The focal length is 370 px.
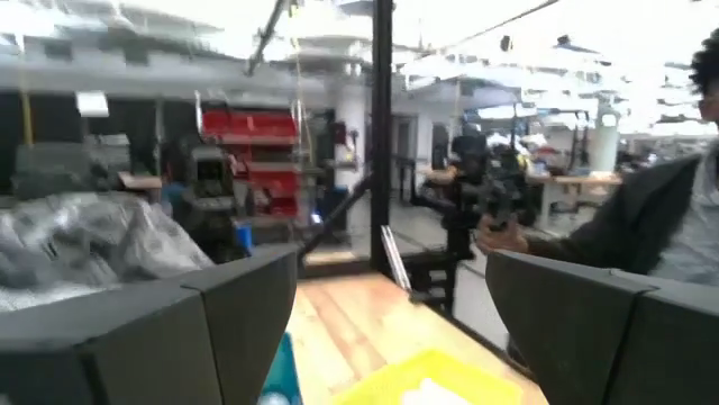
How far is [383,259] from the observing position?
0.850 metres

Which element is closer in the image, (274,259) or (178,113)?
(274,259)

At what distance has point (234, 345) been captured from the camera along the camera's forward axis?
0.232ft

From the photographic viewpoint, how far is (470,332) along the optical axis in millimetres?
572

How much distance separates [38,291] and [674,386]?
0.373 meters

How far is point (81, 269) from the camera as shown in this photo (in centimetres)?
31.1

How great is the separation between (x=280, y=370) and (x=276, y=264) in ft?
1.238

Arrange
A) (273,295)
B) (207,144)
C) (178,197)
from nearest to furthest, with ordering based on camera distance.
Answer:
(273,295), (178,197), (207,144)

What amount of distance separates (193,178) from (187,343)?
0.581m

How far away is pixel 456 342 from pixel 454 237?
17.87 inches

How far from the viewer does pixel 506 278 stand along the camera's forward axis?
100 mm

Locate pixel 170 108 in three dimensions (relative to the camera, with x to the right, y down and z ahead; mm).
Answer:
(-2159, -1090, 4054)

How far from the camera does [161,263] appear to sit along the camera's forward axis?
36.0 cm

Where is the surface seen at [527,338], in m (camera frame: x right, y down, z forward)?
(0.042, 0.034, 0.092)

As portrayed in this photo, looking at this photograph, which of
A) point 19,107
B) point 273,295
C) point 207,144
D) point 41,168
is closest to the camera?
point 273,295

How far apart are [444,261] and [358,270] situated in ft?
0.751

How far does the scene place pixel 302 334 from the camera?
22.22 inches

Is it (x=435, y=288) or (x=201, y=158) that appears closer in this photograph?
(x=201, y=158)

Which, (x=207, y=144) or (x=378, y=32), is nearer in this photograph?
(x=207, y=144)

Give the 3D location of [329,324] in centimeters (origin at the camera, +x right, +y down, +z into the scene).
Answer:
(-5.4, 19.6, 59.9)

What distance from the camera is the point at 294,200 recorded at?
159.90 inches

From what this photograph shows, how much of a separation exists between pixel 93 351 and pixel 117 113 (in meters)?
4.783

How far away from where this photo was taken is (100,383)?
0.042 metres
